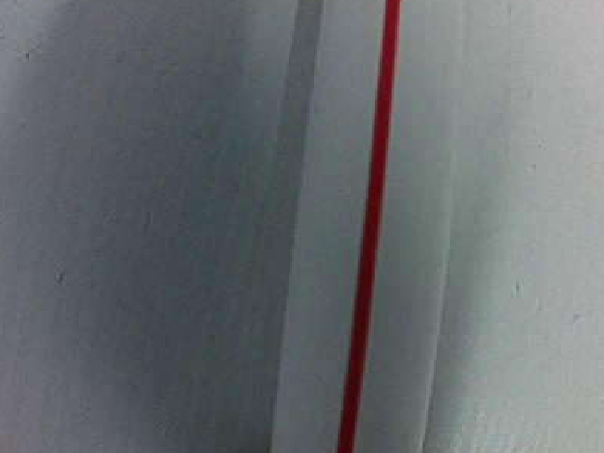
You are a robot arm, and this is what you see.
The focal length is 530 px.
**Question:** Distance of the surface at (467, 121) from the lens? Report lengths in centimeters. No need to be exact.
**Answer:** 10 centimeters

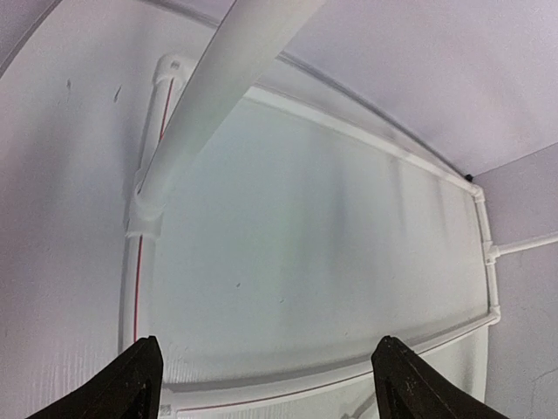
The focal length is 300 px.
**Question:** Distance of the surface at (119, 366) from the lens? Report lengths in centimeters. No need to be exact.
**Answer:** 7 centimeters

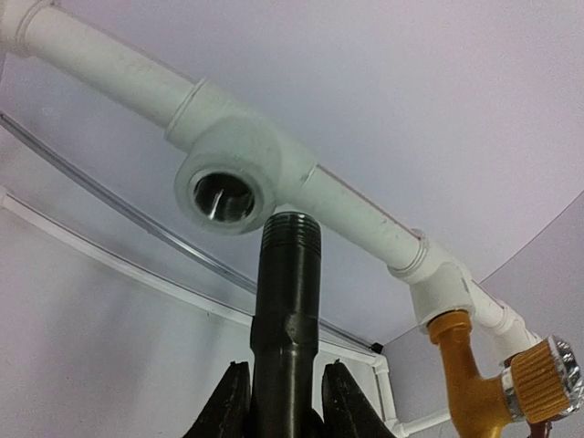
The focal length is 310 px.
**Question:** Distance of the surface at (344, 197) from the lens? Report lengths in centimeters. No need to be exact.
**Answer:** 16 centimeters

